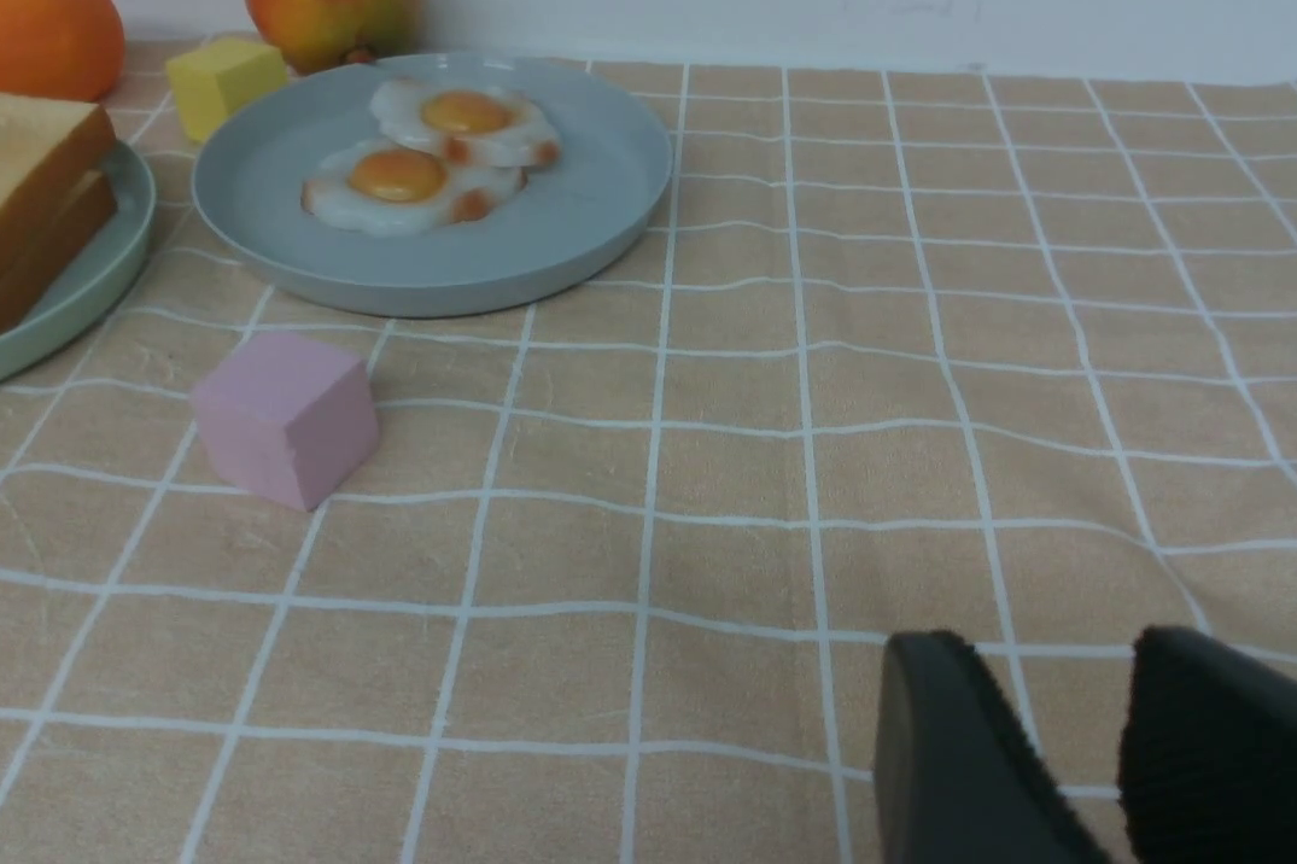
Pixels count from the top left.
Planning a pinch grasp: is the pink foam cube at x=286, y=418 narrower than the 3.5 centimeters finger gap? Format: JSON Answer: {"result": false}
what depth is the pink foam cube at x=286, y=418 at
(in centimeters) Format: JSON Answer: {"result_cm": 29.6}
